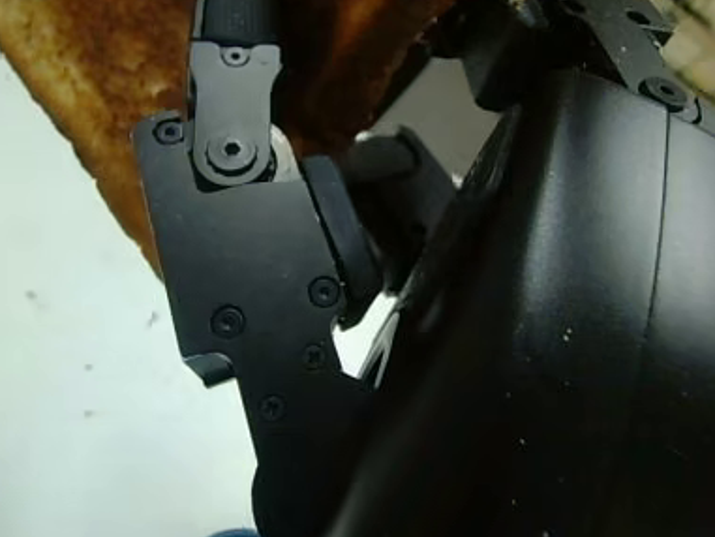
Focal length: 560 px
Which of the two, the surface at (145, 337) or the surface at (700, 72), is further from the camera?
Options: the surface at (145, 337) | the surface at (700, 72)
the surface at (700, 72)
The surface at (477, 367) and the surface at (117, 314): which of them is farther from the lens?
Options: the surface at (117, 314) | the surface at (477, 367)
the surface at (117, 314)
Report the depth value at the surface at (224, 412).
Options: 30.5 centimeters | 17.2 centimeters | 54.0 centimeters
30.5 centimeters
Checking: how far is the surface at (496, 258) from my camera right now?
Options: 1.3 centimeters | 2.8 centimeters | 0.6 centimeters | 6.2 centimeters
6.2 centimeters
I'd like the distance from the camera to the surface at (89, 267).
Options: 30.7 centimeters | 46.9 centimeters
30.7 centimeters
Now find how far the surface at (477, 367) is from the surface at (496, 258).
1.2 centimeters
